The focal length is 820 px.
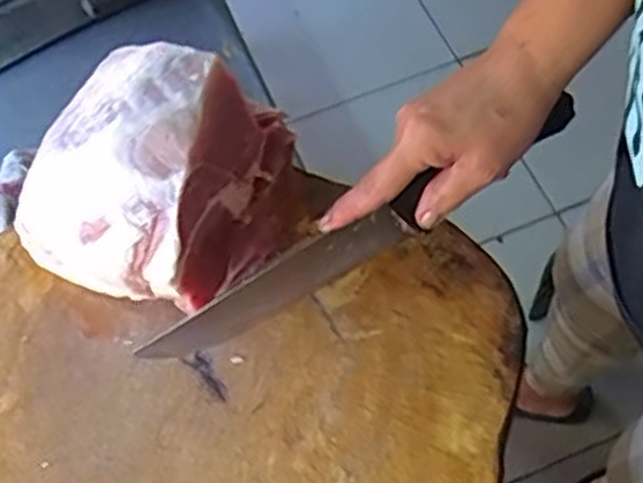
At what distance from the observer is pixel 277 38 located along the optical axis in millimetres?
1709

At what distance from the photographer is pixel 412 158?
1.592 ft

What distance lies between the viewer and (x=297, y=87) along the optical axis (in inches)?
65.19

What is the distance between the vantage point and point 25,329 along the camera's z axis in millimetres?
615

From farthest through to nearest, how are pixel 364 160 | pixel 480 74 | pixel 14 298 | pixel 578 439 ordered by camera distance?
pixel 364 160
pixel 578 439
pixel 14 298
pixel 480 74

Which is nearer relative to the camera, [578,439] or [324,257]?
[324,257]

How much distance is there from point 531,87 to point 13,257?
0.41 metres

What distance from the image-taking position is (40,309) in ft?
2.03

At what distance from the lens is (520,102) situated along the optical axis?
0.47 metres

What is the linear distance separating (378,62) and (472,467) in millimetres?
1291

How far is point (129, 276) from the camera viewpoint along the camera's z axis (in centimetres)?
54.3

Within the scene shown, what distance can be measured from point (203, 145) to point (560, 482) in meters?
0.92

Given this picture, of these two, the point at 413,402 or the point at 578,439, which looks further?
the point at 578,439

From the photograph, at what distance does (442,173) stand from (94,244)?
0.23 metres

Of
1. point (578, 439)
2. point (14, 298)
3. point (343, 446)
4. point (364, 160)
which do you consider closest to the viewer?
point (343, 446)

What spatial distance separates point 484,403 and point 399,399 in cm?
5.7

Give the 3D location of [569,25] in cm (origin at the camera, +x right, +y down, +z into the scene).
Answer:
(14.3, -12.4, 46.6)

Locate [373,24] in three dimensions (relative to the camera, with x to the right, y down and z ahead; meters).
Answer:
(0.112, -0.466, 1.759)

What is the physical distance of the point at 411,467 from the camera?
53.8 cm

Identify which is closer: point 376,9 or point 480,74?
point 480,74

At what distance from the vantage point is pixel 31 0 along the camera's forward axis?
89.7 cm

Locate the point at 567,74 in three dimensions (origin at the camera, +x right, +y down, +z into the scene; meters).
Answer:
(0.144, -0.098, 0.474)

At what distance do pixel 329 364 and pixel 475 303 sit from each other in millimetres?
114
